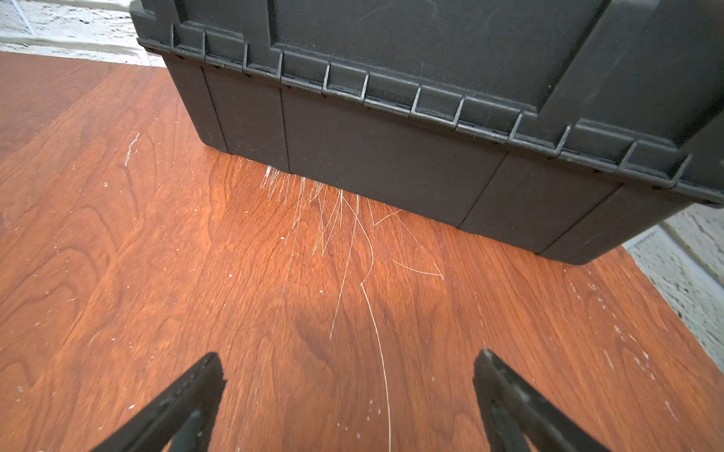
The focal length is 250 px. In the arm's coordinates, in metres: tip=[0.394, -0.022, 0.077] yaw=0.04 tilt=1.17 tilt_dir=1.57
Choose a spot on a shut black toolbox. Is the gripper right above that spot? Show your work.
Shut black toolbox: pixel (391, 117)
Spot straight below the gripper: (342, 397)
Error right in the picture: about 0.022 m
Error up in the picture: about 0.132 m
Picture right, in the arm's axes = (cos(yaw), sin(yaw)) = (cos(0.04), sin(0.04)) = (0.999, 0.040)
Picture up, in the arm's axes = (-sin(yaw), cos(yaw)) = (-0.040, 0.999)
Move = error right * picture right + error up * picture up = 0.022 * (0.999, 0.040) + 0.132 * (-0.040, 0.999) = (0.017, 0.133) m
Goal = tip + move = (0.394, -0.022) + (0.017, 0.133) = (0.411, 0.111) m
Length of the move = sqrt(0.017^2 + 0.133^2) = 0.134 m
Lined up (within 0.02 m)? 0.134 >= 0.02, so no
